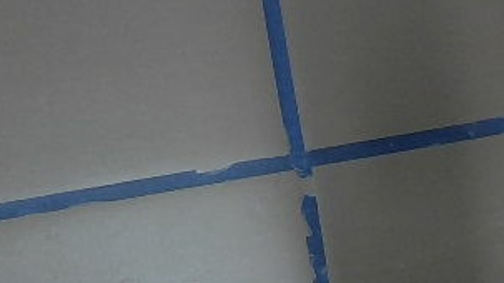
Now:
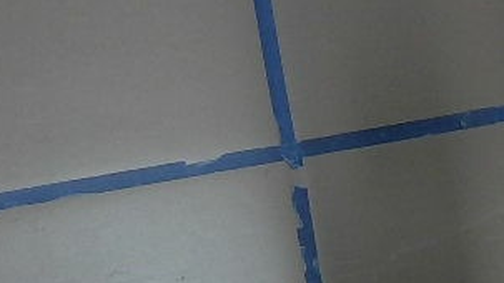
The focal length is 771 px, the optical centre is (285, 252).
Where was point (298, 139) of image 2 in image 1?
[307, 148]
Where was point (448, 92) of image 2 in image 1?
[456, 102]
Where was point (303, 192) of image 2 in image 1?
[312, 201]
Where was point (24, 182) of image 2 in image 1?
[37, 190]
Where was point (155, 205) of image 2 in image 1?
[166, 213]
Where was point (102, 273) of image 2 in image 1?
[114, 280]
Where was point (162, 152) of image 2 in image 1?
[173, 161]
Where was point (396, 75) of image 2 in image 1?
[405, 86]
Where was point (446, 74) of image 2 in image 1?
[454, 84]
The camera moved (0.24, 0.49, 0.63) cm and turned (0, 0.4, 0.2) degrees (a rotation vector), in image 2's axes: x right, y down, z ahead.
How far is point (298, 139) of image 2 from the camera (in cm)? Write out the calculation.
Same point in image 1: (307, 148)
Lens distortion: small
Corrected for the turn = (307, 148) rotated by (0, -0.4, -0.2) degrees = (301, 148)
Parallax in y = 148 − 139 = 9 px, too small to triangulate
Depth ≈ 45.7 cm
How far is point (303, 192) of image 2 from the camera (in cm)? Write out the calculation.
Same point in image 1: (312, 201)
Lens distortion: small
Corrected for the turn = (312, 201) rotated by (0, -0.4, -0.2) degrees = (306, 201)
Parallax in y = 201 − 192 = 9 px, too small to triangulate
Depth ≈ 46.3 cm
